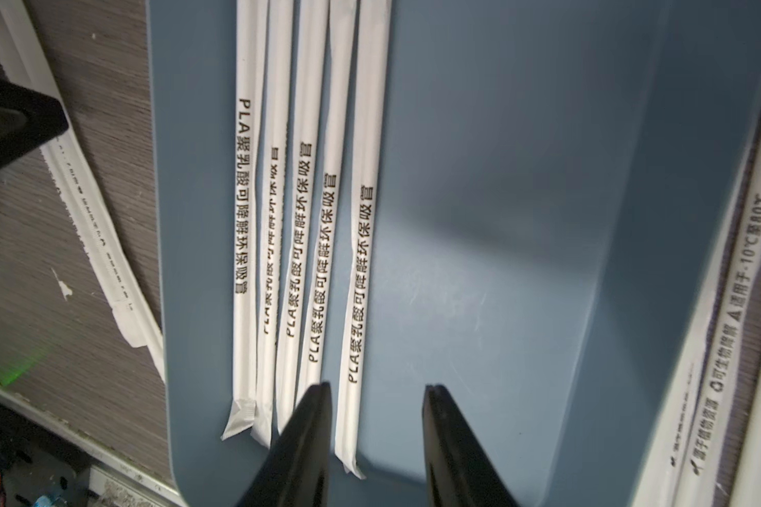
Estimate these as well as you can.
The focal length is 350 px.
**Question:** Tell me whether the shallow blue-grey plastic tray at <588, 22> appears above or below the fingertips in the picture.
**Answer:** above

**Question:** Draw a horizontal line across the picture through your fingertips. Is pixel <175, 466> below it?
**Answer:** yes

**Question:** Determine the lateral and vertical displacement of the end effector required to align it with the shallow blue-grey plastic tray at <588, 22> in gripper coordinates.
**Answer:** 6.9 cm right; 8.7 cm up

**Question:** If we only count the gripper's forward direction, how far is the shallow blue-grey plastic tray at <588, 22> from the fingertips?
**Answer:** approximately 7.2 cm

